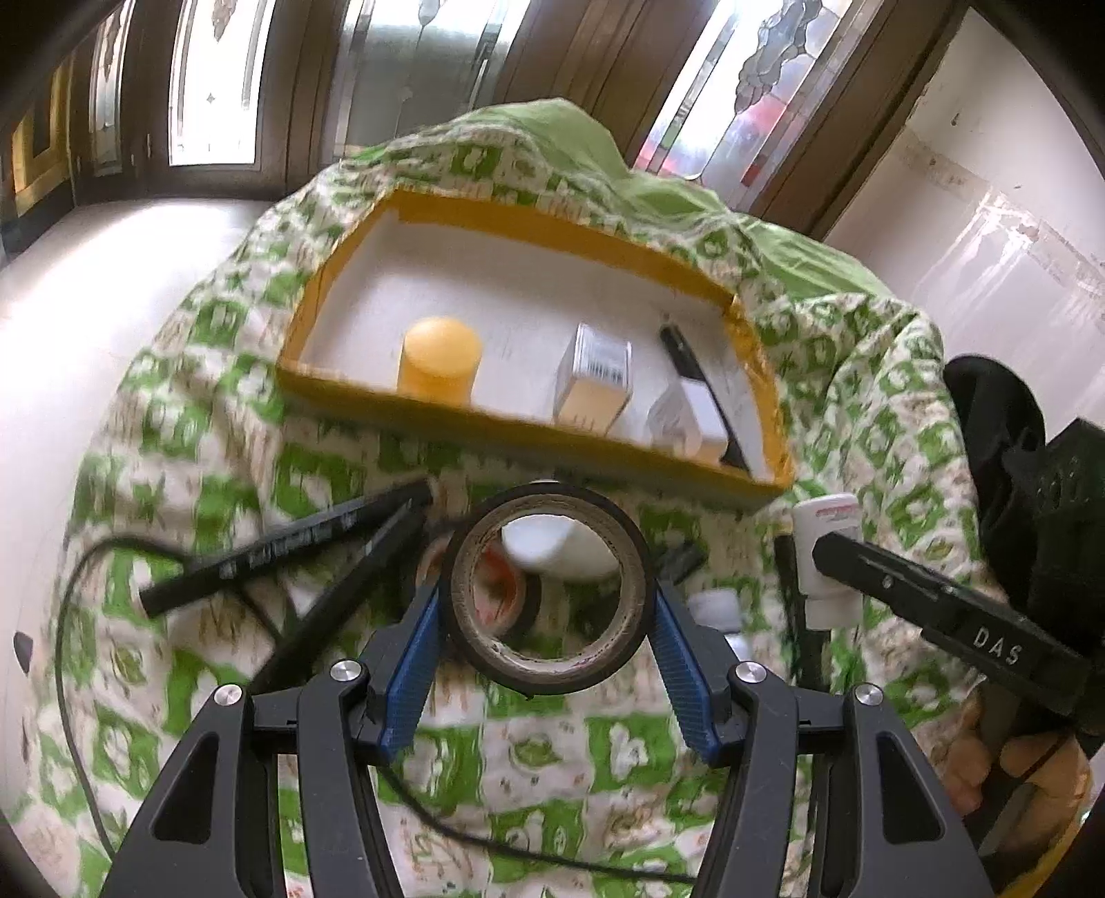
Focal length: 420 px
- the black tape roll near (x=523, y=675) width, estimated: 2.2 in
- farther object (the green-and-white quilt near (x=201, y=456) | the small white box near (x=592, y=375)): the small white box
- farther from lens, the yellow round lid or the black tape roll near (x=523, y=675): the yellow round lid
